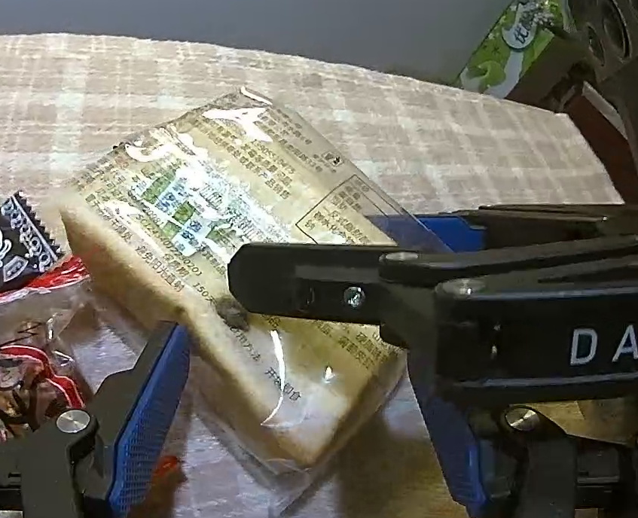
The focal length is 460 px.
Which one is deeper in the image, the spot at x=116, y=254 or the spot at x=328, y=468?
Of the two, the spot at x=328, y=468 and the spot at x=116, y=254, the farther is the spot at x=328, y=468.
Say whether the loaf at x=190, y=218 is located less than 20 centimetres from the camera that shot this. True or false?
True
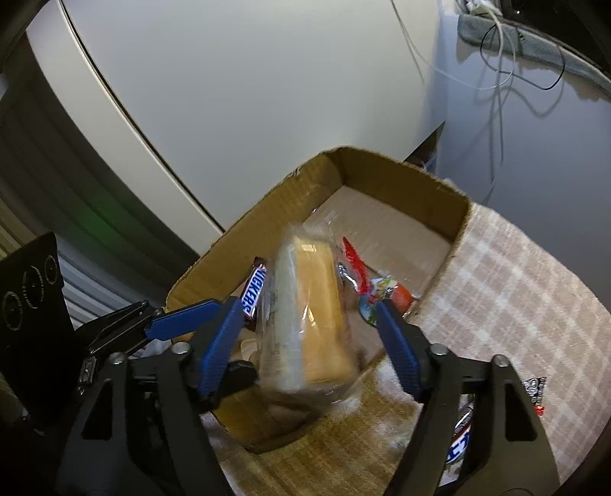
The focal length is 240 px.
Which one is deeper in the image, the checked cloth at x=508, y=275 or the wrapped sandwich pack at x=306, y=321?
Of the two, the wrapped sandwich pack at x=306, y=321 and the checked cloth at x=508, y=275, the farther is the checked cloth.
Say whether the cardboard box at x=432, y=198 is located less than 38 centimetres from the camera that shot this. True or false?
True
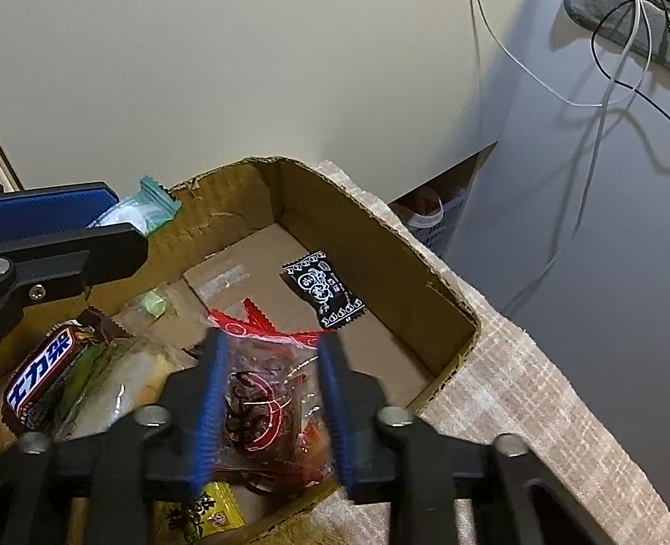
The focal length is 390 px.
Which one is deeper in the image, the black candy wrapper at x=324, y=289 or the spot at x=281, y=232?
Of the two, the spot at x=281, y=232 and the black candy wrapper at x=324, y=289, the farther is the spot at x=281, y=232.
Say whether the spot at x=311, y=257 is located less than 15 centimetres from the camera that shot this. True or false?
False
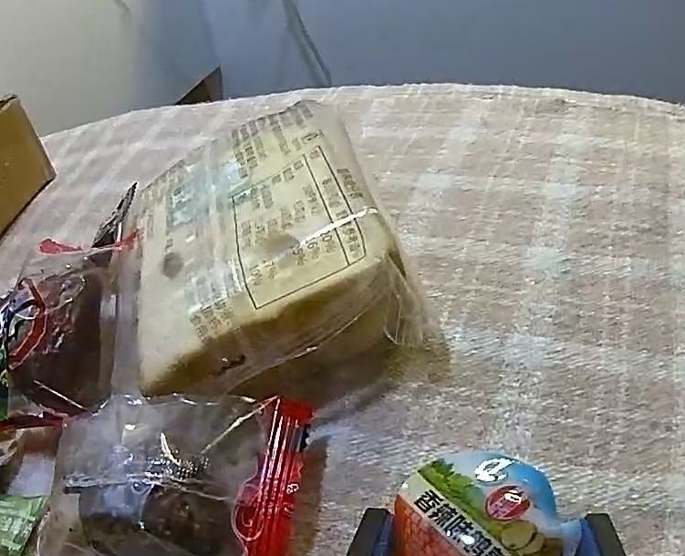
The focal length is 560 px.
Which one is deeper in the image, the spot at x=470, y=447 or the spot at x=476, y=469?
Of the two, the spot at x=476, y=469 and the spot at x=470, y=447, the farther is the spot at x=470, y=447.
Say whether the spot at x=312, y=356 is located less than 10 centimetres from the camera that shot this. True or false?
False
